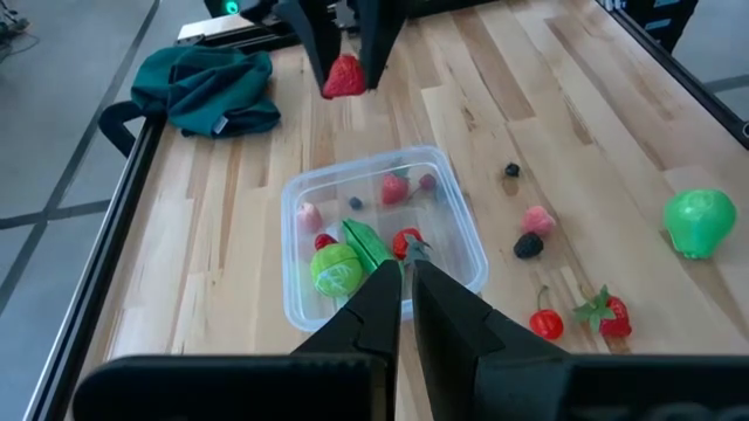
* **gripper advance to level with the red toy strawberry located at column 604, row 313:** 17.2 centimeters
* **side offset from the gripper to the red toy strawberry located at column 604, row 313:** right by 18.0 centimeters
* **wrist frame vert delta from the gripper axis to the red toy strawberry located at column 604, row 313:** down by 13.1 centimeters
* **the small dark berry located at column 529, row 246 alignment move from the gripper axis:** right by 13.7 centimeters, down by 9.9 centimeters
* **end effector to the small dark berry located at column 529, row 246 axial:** 23.9 centimeters
